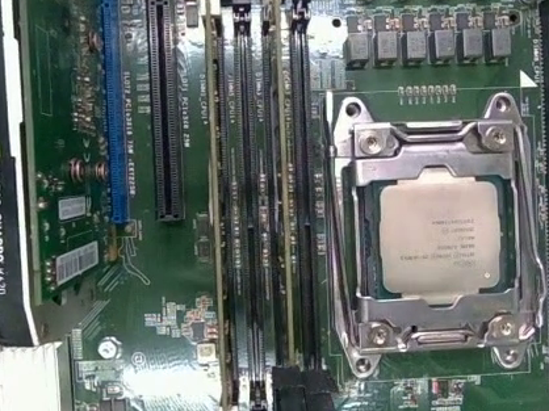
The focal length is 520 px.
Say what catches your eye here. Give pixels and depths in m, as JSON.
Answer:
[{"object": "processor", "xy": [441, 239], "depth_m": 0.186}, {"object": "black graphics card", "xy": [1, 133], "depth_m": 0.118}]

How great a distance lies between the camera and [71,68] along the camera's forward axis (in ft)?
0.47

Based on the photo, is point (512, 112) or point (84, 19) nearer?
point (84, 19)

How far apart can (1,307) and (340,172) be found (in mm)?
117

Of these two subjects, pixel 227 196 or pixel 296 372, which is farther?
pixel 227 196

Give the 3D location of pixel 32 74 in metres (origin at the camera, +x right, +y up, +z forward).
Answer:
(-0.056, 0.030, 0.118)

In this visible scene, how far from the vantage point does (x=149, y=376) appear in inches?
7.54

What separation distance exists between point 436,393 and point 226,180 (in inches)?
4.39

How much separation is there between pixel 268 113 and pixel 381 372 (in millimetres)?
104

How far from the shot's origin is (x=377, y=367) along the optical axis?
19.5 centimetres

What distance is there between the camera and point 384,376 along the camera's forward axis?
0.20m

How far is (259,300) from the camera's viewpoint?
0.19 m

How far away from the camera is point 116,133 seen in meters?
0.18

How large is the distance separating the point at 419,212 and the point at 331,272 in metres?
0.04

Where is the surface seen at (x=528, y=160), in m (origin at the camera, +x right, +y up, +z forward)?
(0.095, 0.017, 0.194)

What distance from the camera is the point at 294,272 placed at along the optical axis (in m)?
0.19

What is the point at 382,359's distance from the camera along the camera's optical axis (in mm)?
195
